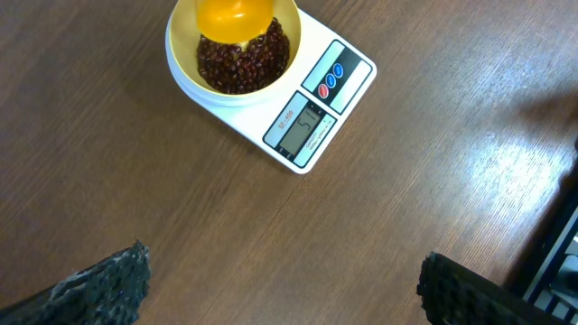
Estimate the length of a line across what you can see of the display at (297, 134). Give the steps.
Actual size ≈ 5.2 cm
Edges: (286, 150), (313, 112)
Apparent size = √((313 − 286)² + (150 − 112)²) = 47 px
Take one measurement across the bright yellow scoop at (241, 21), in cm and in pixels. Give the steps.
Actual size ≈ 5.5 cm
Edges: (197, 21), (270, 21)
Apparent size = 270 − 197 = 73 px
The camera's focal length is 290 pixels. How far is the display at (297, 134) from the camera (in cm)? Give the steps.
Depth = focal length × actual size ÷ apparent size = 290 × 5.2 ÷ 47 = 32.1 cm
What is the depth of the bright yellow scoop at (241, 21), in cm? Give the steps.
Depth = focal length × actual size ÷ apparent size = 290 × 5.5 ÷ 73 = 21.8 cm
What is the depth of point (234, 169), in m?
0.333
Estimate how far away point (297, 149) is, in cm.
31.8
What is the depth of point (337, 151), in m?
0.336
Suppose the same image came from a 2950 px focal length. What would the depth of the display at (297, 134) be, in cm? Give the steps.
Depth = focal length × actual size ÷ apparent size = 2950 × 5.2 ÷ 47 = 326.4 cm
